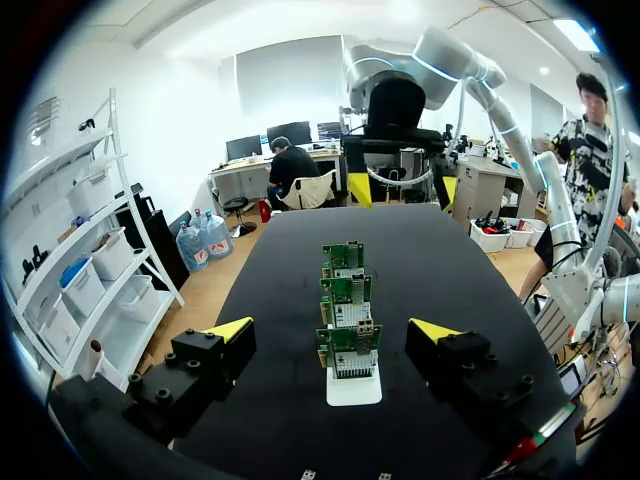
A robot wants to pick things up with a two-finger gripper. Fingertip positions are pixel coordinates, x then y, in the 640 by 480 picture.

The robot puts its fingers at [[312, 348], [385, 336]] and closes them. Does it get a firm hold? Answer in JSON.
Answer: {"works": true}

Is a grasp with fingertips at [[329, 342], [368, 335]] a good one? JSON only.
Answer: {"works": false, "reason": "too_narrow"}

